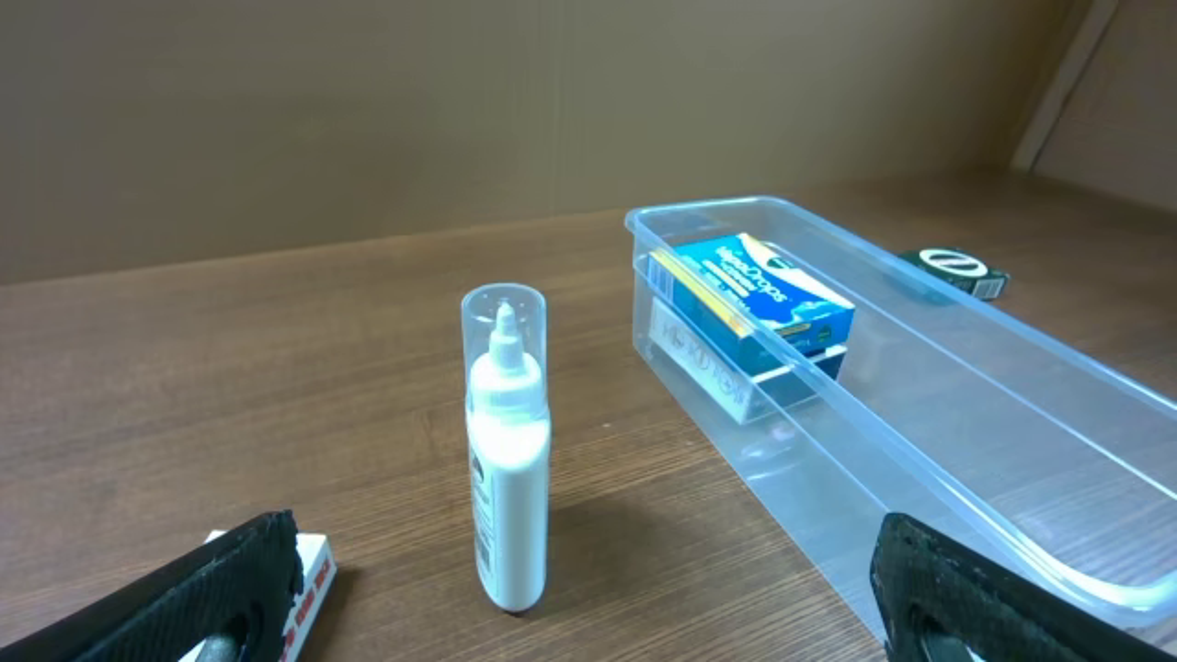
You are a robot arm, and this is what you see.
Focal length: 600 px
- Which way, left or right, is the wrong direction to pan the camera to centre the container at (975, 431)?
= left
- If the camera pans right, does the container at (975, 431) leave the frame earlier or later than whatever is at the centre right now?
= later
